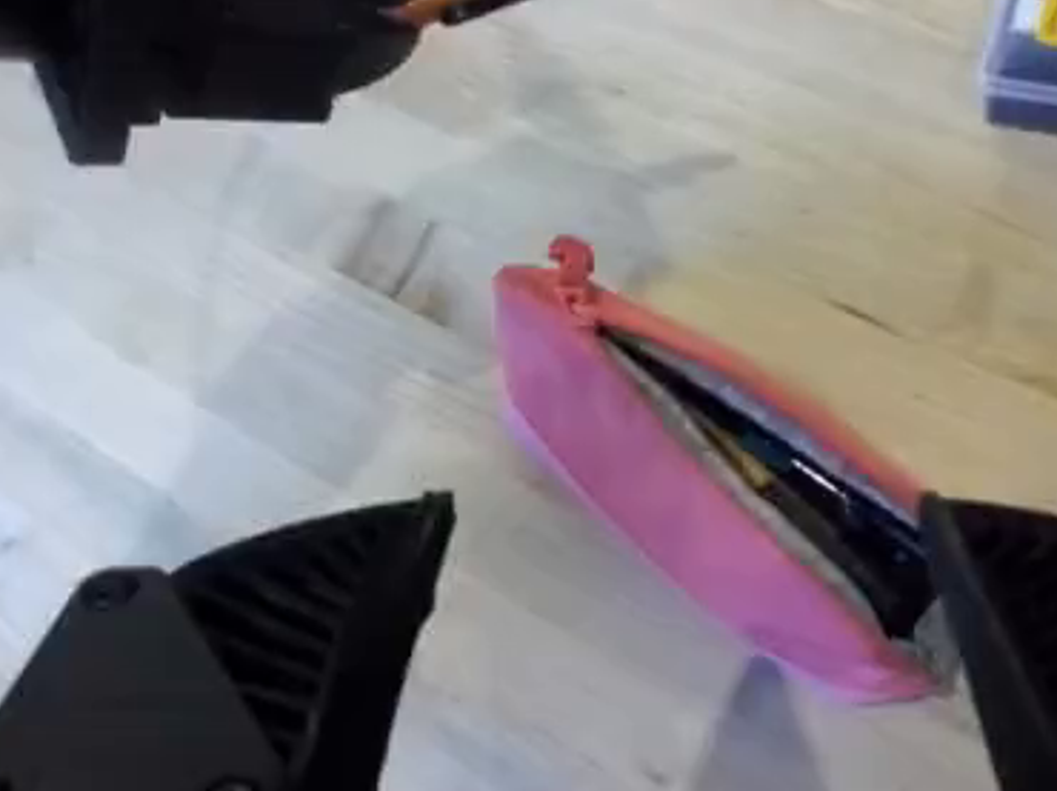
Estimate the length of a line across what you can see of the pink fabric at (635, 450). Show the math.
Actual size ~ 19.8 cm
Edge pixels: (497, 282), (834, 690)
Size in pixels = sqrt((834 - 497)**2 + (690 - 282)**2) = 529 px
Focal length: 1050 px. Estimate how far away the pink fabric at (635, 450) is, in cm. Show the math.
Depth = focal length * actual size / size in pixels = 1050 * 19.8 / 529 = 39.3 cm
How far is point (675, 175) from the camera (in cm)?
49.9
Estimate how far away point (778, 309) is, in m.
0.47
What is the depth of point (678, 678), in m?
0.43
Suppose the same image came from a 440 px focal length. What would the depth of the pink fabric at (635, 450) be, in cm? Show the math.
Depth = focal length * actual size / size in pixels = 440 * 19.8 / 529 = 16.5 cm
